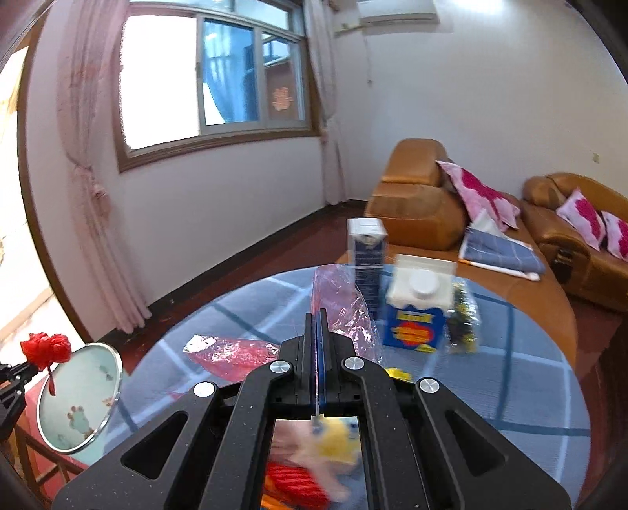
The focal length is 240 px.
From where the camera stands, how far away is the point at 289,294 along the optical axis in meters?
0.38

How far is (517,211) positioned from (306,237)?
5.988ft

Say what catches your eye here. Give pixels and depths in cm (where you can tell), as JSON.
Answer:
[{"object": "white cap", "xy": [424, 283], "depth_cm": 23.1}, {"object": "tall dark-blue carton", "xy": [367, 255], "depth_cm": 27.6}, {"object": "flat pink packet", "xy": [236, 353], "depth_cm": 13.0}, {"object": "thin pink see-through wrapper", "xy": [344, 302]}, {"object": "small clear packet", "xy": [463, 322]}]

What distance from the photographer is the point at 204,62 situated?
1.07m

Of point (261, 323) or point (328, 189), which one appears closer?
point (261, 323)

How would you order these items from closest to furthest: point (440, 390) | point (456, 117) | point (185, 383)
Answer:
1. point (440, 390)
2. point (185, 383)
3. point (456, 117)

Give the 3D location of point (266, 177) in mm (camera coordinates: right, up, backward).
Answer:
(-339, 610, -1768)

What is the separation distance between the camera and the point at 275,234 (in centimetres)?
199.8

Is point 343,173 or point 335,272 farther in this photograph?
point 343,173

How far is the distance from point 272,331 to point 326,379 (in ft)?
0.83

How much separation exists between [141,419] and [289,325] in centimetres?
23.6

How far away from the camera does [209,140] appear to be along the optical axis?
4.173 ft

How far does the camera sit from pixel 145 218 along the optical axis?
1.05 metres

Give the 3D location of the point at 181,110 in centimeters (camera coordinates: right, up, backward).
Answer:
(-76.7, 87.6, -109.5)

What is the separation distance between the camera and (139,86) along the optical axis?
2.614ft

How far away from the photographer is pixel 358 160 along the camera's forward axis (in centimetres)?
237.8

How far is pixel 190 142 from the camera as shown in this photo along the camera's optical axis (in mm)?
1164

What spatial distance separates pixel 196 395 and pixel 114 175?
1280 mm
